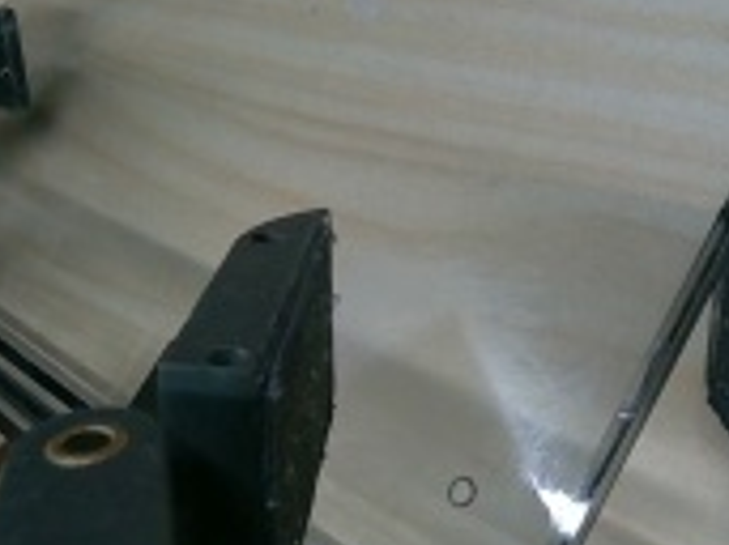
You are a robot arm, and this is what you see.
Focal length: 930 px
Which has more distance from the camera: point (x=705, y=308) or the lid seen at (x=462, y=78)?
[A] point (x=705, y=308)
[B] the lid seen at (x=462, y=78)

[B] the lid seen at (x=462, y=78)

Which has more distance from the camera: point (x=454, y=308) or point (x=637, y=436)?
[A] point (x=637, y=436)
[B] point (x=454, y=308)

[B] point (x=454, y=308)

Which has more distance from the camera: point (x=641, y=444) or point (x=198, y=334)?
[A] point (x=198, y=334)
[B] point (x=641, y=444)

[B] point (x=641, y=444)

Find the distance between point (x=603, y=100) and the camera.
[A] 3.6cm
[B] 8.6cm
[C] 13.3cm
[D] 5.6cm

[C] 13.3cm

